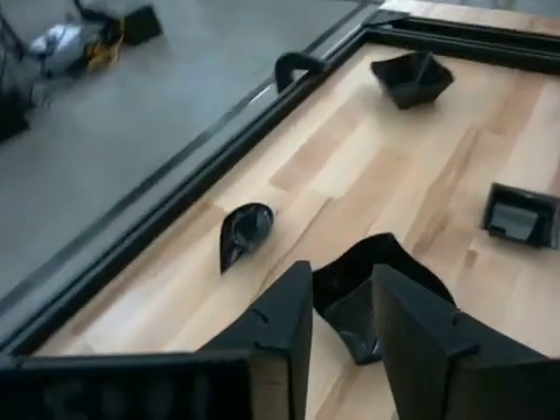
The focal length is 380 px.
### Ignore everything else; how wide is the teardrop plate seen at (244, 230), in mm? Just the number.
64

